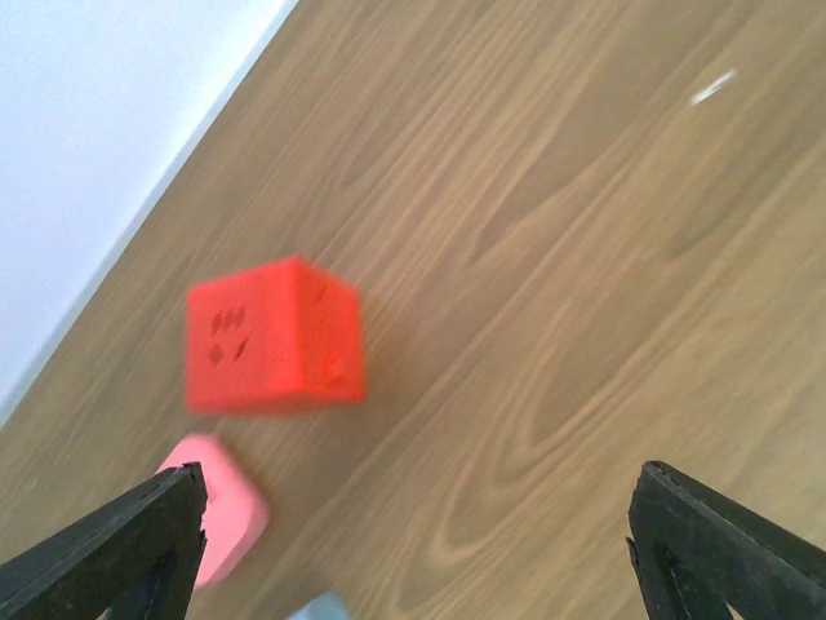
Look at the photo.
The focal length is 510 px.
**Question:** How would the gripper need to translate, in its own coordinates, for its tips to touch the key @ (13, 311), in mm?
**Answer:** not in view

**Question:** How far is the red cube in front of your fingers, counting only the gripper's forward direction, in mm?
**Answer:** 111 mm

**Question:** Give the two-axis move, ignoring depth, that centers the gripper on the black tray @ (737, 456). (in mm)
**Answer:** not in this picture

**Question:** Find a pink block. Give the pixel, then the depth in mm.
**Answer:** (218, 510), 249 mm

